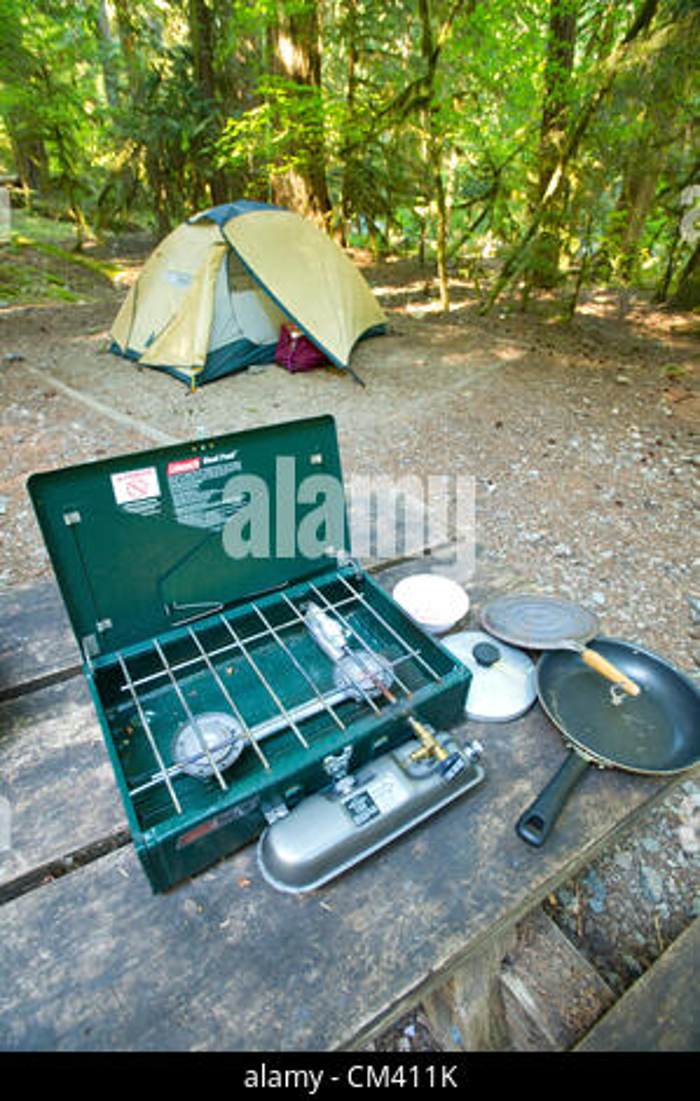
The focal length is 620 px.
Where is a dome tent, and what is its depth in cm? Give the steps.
Position in the image: (242, 293)
Edges: (118, 315), (361, 277)
Size in pixels = √((361 − 118)² + (315 − 277)²) = 246 px
Actual size ≈ 162.7 cm
Depth = focal length × actual size / size in pixels = 620 × 162.7 / 246 = 410.1 cm
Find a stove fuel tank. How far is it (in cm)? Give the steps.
Position in the image: (361, 814)
Edges: (261, 870), (481, 748)
Size in pixels = √((481 − 261)² + (870 − 748)²) = 252 px
Actual size ≈ 30.9 cm
Depth = focal length × actual size / size in pixels = 620 × 30.9 / 252 = 76.0 cm
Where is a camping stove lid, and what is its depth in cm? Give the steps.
Position in the image: (190, 528)
Edges: (55, 570), (340, 481)
Size in pixels = √((340 − 55)² + (570 − 481)²) = 299 px
Actual size ≈ 46.1 cm
Depth = focal length × actual size / size in pixels = 620 × 46.1 / 299 = 95.6 cm
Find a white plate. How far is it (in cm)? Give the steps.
Position in the image: (431, 600)
Edges: (396, 586), (464, 614)
Size in pixels = √((464 − 396)² + (614 − 586)²) = 74 px
Actual size ≈ 13.3 cm
Depth = focal length × actual size / size in pixels = 620 × 13.3 / 74 = 111.4 cm
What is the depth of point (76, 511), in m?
0.872
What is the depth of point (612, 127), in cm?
369.5
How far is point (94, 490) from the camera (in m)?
0.875
